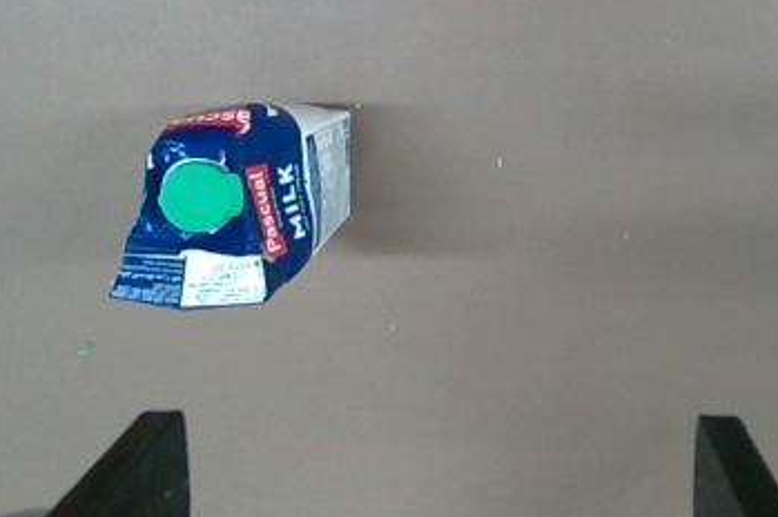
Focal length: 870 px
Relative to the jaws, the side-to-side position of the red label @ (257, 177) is 0.10 m left.
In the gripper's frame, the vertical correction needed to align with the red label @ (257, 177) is 0.02 m up.
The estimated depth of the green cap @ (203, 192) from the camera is 0.38 m.
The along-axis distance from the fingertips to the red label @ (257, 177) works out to 0.25 m.
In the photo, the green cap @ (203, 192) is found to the left of the gripper.
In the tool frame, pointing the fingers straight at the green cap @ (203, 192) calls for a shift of 0.12 m left and 0.02 m up.
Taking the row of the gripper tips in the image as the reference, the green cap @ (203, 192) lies above it.
